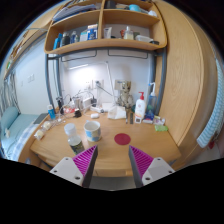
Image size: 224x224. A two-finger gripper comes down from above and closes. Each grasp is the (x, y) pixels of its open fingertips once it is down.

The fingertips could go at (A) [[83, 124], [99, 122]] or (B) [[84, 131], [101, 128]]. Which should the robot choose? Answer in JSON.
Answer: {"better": "B", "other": "misses"}

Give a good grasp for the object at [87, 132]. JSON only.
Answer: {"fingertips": [[84, 131], [101, 128]]}

